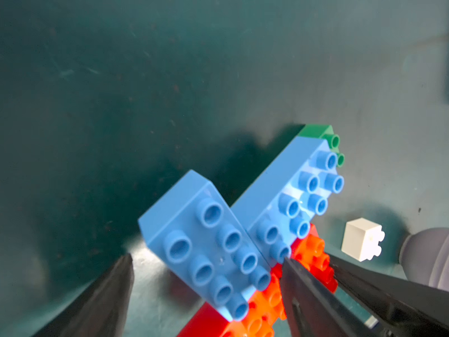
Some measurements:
| vertical error from the gripper's centerline to the green building block at (x=312, y=130), wrist view | Up: 1.9 inches. |
| required lateral move for the green building block at (x=312, y=130) | Right. |
| claw tip to the blue brick at (x=192, y=230) distance | 1.3 inches. |
| the green building block at (x=312, y=130) depth along approach from the jaw tips | 2.6 inches. |
